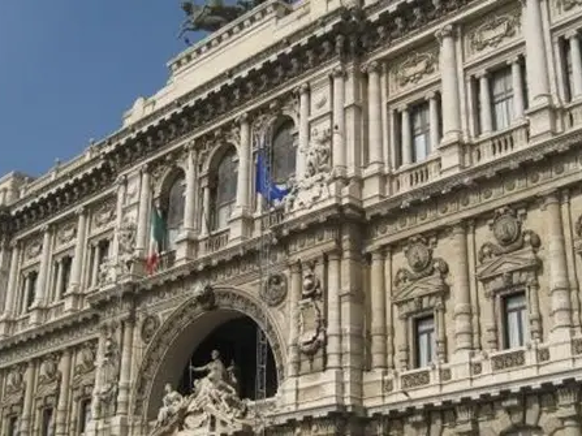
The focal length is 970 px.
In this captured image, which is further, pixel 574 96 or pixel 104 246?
pixel 104 246

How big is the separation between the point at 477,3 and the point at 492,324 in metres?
8.03

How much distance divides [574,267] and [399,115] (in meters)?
7.13

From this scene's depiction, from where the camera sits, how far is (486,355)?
68.4 feet

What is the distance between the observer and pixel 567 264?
66.1ft

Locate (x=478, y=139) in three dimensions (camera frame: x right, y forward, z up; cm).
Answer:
(441, 2292, 184)

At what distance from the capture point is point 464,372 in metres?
21.0

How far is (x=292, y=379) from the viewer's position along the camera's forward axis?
23.9m

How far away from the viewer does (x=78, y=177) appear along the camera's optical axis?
3568cm

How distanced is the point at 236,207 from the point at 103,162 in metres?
8.23

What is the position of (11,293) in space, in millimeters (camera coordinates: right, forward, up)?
(-11014, 37881, -2972)

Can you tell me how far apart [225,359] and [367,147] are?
28.5 feet

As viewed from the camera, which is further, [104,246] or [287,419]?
[104,246]

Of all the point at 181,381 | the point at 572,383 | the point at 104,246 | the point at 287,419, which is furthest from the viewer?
the point at 104,246

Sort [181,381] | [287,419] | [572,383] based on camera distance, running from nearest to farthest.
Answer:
[572,383] → [287,419] → [181,381]

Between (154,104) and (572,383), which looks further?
(154,104)

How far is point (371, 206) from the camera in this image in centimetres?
2425

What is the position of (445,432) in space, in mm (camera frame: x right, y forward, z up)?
(3336, 20985, -4629)

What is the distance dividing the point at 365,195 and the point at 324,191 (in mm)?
1031

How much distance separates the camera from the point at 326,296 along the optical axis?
2397 cm

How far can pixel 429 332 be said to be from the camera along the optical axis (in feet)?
74.3

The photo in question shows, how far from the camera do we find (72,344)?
33220mm

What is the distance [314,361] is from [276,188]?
216 inches
